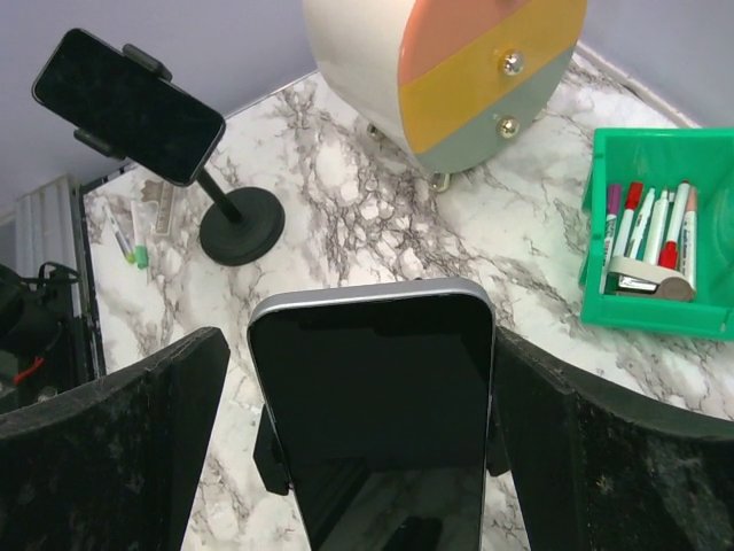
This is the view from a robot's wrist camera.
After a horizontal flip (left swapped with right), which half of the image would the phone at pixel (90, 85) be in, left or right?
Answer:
right
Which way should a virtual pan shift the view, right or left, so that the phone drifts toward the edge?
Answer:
right
